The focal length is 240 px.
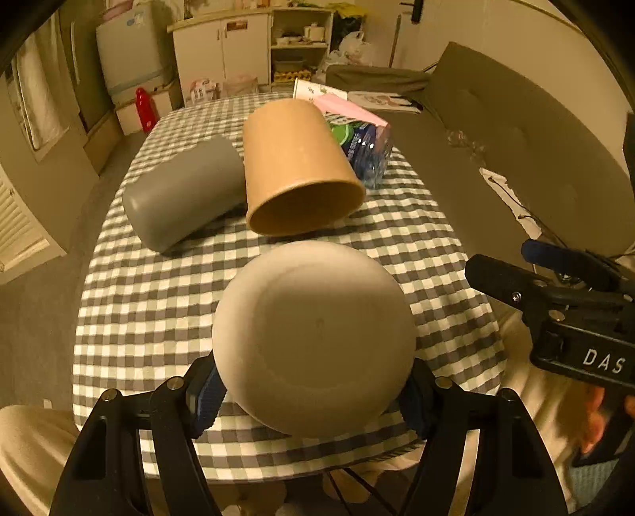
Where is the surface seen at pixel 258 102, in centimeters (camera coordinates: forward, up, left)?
(38.1, 32.7, 9.6)

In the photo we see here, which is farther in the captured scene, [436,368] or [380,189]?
[380,189]

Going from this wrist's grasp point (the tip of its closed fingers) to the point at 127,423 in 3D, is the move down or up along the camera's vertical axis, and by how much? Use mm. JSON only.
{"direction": "down", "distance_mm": 19}

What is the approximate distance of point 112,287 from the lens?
0.574 feet

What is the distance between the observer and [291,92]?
411 millimetres

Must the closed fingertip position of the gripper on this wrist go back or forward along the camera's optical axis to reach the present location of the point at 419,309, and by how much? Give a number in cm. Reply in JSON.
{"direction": "forward", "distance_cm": 5.1}

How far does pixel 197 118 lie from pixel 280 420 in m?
0.467

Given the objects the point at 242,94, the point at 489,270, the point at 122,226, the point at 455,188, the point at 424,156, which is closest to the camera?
the point at 489,270

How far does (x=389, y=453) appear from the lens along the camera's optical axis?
125 millimetres

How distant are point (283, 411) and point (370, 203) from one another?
8.51 inches

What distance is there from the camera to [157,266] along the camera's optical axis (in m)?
0.190

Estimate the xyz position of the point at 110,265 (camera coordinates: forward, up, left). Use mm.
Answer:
(186, 7, 199)

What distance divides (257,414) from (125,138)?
2176 mm

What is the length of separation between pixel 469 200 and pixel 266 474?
0.768 meters

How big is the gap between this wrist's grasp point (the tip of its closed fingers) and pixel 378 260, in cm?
10.5

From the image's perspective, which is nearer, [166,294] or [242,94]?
[166,294]

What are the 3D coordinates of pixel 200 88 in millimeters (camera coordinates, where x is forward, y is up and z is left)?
(1285, 1347, 787)

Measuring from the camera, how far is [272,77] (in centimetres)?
150.0

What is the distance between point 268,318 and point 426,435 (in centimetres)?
6.7

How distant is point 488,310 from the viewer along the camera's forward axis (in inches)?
7.09

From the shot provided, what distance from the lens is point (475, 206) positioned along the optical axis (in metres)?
0.573

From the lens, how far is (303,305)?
0.080 m

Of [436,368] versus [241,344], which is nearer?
[241,344]

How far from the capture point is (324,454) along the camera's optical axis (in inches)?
4.91

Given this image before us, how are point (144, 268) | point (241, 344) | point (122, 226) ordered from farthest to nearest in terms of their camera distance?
point (122, 226) > point (144, 268) > point (241, 344)

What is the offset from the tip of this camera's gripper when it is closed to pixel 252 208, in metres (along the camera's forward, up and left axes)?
(0.018, 0.075, 0.035)

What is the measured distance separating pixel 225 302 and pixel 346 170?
0.114 metres
